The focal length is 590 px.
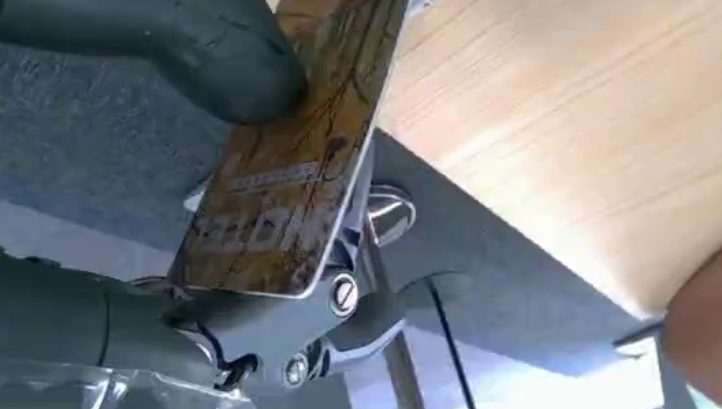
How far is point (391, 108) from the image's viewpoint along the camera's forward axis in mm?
253

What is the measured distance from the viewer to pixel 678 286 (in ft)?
1.656

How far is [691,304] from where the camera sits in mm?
491

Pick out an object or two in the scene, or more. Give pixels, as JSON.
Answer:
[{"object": "brown-gold card", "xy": [312, 115]}]

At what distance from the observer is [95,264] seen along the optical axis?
173.1 centimetres

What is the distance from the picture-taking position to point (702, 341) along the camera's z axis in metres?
0.491
